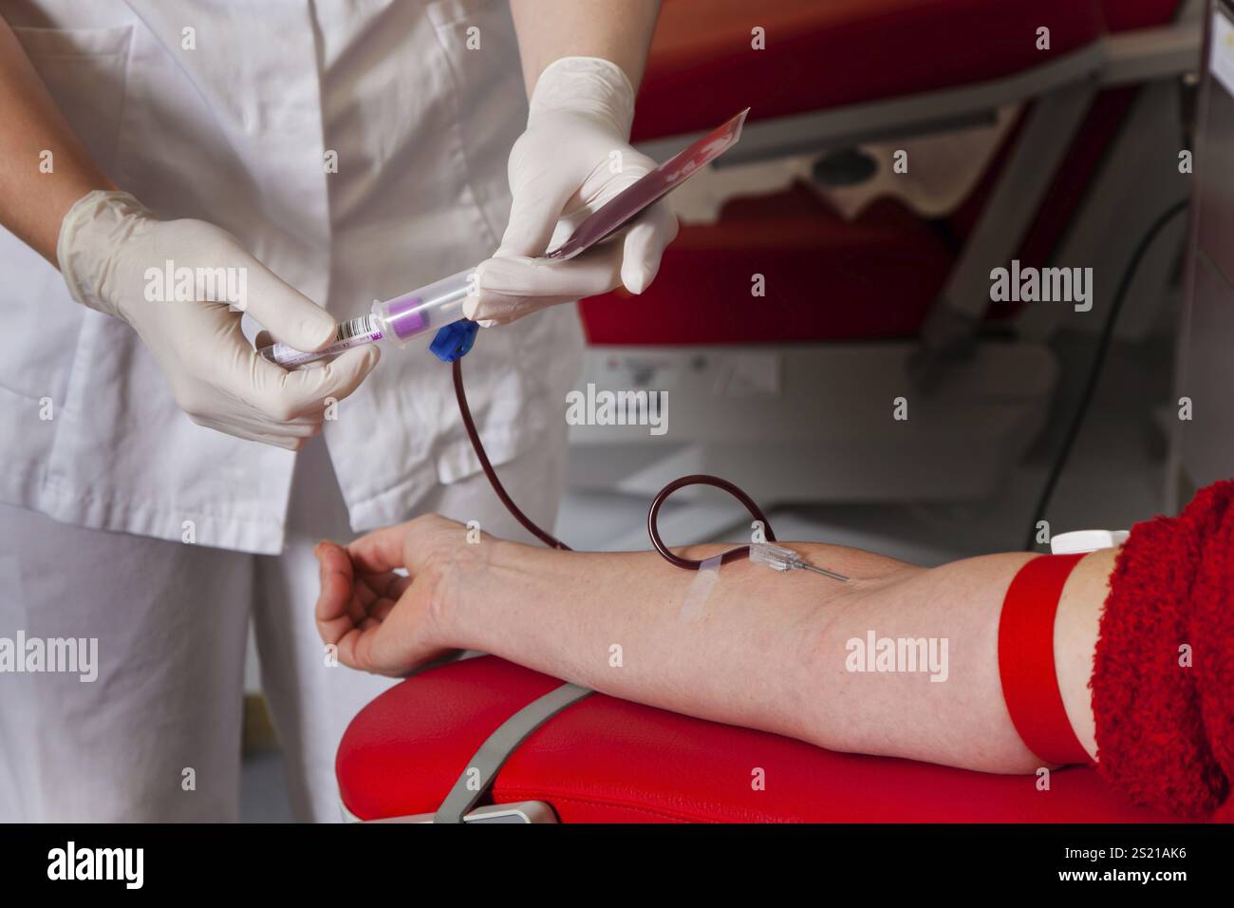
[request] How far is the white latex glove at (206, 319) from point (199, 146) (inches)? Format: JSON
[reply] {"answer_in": 5.1}
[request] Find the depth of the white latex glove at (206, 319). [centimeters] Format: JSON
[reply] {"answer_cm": 94.2}
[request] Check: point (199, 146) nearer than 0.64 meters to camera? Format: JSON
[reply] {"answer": false}
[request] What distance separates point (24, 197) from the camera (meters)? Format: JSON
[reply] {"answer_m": 0.951}
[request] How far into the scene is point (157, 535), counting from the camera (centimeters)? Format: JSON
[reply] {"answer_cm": 102.7}
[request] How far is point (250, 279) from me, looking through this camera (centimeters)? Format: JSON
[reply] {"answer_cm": 93.0}
